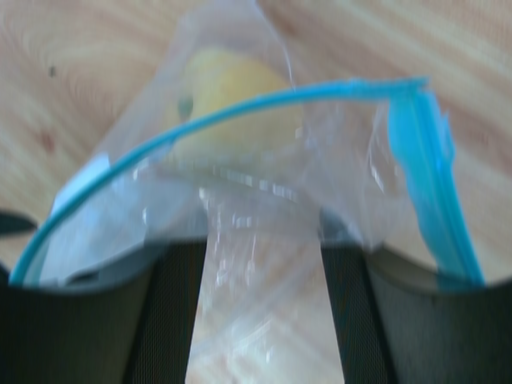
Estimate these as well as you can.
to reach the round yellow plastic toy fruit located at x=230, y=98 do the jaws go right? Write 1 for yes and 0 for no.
0

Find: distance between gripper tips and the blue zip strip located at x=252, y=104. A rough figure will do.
2 inches

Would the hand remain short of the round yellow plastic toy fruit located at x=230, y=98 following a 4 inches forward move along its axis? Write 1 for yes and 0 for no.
0

